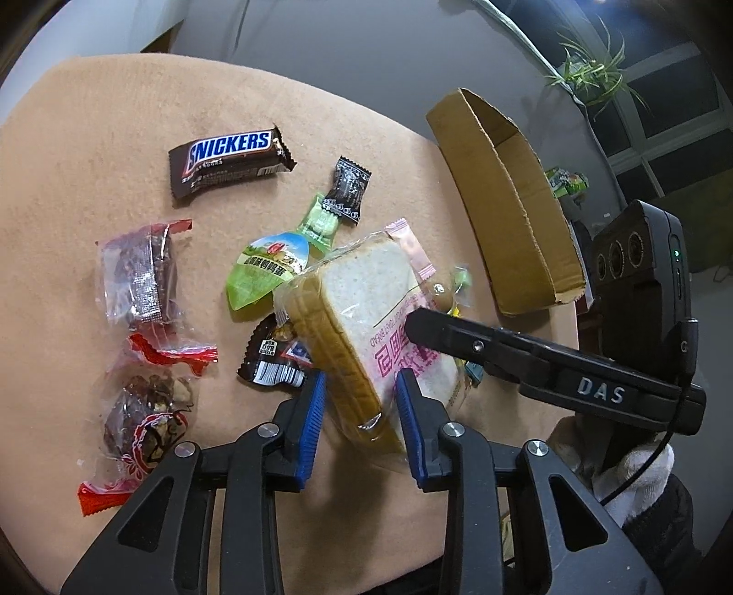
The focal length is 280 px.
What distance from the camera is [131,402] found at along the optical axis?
0.074m

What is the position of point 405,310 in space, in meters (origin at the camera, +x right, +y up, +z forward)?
(0.022, -0.003, 0.141)

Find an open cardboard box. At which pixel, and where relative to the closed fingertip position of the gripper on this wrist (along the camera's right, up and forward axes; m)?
(509, 202), offset (0.131, 0.126, 0.084)

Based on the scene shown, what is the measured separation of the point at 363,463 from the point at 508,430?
0.553 ft

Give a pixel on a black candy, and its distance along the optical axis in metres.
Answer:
(348, 190), 0.180 metres

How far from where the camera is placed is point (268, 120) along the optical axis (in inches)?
6.64

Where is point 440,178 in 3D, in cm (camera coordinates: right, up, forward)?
(8.1, 12.9, 25.9)

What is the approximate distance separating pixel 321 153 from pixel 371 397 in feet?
0.564

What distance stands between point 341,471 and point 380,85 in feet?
2.365

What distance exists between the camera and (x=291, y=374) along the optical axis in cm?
12.9

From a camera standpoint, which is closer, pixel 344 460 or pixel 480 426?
pixel 344 460

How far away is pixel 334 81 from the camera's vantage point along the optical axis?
50.6 cm

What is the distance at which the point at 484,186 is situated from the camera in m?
0.234

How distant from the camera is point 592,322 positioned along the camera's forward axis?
3.723ft

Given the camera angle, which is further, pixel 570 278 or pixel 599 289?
pixel 570 278

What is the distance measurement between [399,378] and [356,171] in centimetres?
15.4

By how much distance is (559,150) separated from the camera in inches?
24.18

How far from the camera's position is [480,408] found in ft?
0.710

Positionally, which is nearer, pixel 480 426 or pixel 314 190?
pixel 314 190

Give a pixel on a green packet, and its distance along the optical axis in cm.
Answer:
[270, 270], 13.2 cm
